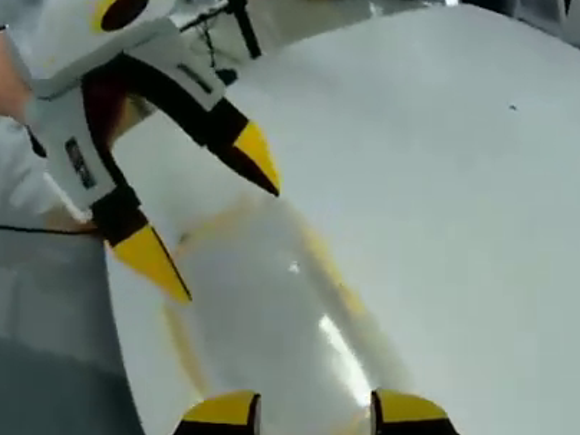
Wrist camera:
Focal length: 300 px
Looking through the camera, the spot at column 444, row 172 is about 0.291 meters away.
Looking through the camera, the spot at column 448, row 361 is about 0.182 meters away.
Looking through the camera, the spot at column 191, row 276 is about 0.291 meters away.
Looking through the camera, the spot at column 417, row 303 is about 0.217 meters away.
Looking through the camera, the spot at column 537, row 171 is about 0.262 meters away.
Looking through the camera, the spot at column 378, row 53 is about 0.513 meters away.
